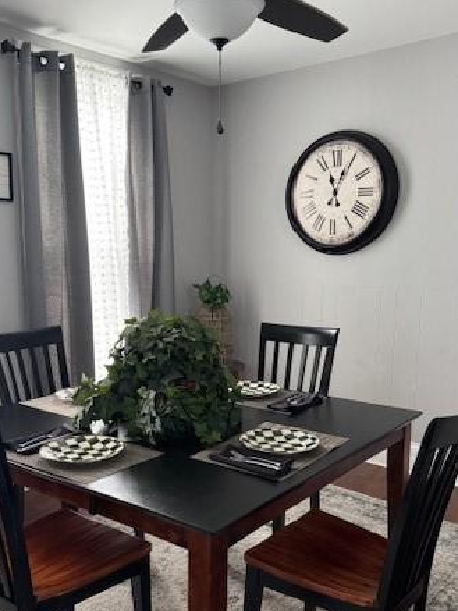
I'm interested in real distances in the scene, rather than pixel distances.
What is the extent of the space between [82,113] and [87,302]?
43.5 inches

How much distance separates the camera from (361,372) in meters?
3.94

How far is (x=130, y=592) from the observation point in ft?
7.74

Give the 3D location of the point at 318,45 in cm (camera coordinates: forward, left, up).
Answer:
(363, -49, 145)

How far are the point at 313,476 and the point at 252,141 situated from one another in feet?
10.2

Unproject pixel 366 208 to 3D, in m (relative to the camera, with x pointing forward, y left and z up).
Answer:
(3.78, -0.81, 0.57)

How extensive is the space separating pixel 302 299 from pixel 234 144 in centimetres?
123

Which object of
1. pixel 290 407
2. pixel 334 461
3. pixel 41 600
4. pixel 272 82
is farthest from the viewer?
pixel 272 82

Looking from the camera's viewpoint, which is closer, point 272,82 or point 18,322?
point 18,322

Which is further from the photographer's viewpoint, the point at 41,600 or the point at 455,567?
the point at 455,567

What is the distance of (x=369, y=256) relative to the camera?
3.86m

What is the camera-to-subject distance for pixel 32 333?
9.27 ft

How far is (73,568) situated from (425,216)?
2793 mm

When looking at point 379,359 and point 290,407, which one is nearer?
point 290,407

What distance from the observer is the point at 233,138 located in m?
4.50

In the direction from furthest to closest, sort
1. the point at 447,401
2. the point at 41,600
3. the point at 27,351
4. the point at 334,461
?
the point at 447,401 → the point at 27,351 → the point at 334,461 → the point at 41,600

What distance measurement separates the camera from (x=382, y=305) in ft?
12.6

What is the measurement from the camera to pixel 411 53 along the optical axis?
367 cm

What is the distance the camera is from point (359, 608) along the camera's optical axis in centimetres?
161

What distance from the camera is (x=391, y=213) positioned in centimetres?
374

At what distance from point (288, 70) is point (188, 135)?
78 cm

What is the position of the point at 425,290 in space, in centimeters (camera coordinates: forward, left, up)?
(367, -113, 8)

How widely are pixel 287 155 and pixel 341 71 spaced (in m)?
0.59
